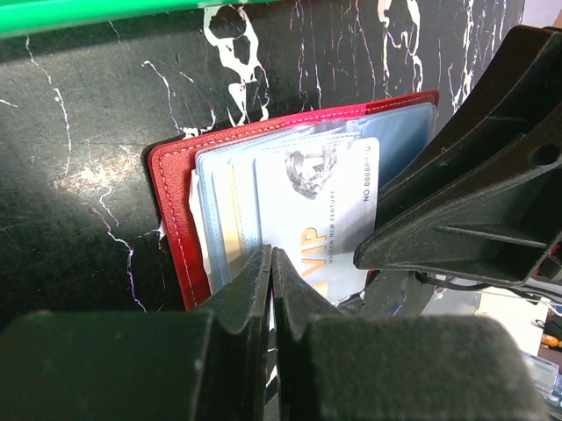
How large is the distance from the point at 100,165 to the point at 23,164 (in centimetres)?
2.0

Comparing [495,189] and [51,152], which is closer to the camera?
[51,152]

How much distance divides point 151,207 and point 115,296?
0.106 ft

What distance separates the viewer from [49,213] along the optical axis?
0.095 m

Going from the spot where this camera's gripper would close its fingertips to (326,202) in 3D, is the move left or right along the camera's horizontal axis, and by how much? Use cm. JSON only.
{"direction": "right", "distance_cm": 2.3}

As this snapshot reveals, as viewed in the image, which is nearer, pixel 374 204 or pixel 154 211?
pixel 154 211

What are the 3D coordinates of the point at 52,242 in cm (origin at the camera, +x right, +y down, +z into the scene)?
(-6.4, 0.8, 9.7)

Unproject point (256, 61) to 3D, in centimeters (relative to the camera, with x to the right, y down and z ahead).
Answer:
(-0.7, -6.2, 14.0)

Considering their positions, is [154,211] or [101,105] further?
[154,211]

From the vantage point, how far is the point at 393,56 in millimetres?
227

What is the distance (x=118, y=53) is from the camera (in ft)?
0.329

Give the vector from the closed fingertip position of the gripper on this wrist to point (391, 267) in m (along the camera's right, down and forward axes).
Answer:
(0.054, 0.006, 0.004)

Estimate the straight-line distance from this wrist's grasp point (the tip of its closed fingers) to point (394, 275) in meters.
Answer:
0.214

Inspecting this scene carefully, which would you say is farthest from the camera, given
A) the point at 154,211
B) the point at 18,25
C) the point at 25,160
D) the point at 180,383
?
the point at 154,211

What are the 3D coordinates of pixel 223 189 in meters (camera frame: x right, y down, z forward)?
(-0.019, -0.009, 0.125)

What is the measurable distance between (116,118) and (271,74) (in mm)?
72

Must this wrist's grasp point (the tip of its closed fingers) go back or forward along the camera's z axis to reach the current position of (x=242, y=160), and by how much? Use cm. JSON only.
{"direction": "back", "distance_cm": 2.5}

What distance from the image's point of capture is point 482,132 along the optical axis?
5.88 inches

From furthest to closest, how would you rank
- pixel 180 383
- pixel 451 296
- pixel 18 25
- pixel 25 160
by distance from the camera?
pixel 451 296, pixel 25 160, pixel 18 25, pixel 180 383

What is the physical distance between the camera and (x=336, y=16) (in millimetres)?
173

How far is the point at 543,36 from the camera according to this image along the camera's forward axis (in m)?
0.135

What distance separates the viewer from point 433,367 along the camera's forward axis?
1.20 inches

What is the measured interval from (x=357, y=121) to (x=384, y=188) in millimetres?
34

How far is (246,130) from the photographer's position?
13.3 centimetres

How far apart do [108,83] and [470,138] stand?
14.4cm

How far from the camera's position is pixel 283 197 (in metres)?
0.136

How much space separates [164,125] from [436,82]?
0.266 meters
